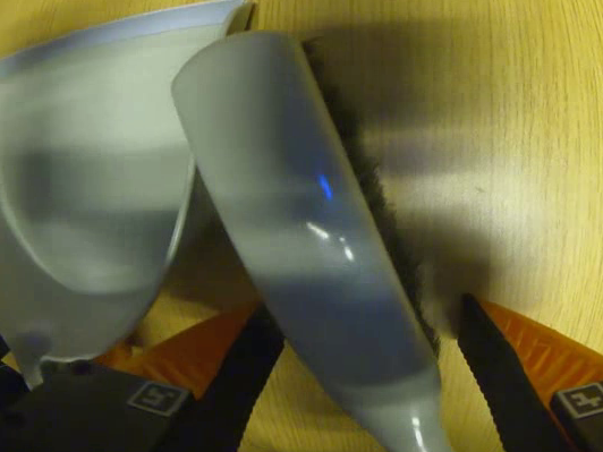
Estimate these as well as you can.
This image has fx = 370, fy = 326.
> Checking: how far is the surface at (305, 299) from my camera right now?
10.6 cm
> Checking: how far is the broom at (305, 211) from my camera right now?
10.1 cm
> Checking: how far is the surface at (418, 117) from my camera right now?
13.4 cm
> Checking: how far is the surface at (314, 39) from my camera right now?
13.4 cm
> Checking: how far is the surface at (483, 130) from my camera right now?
13.0 cm
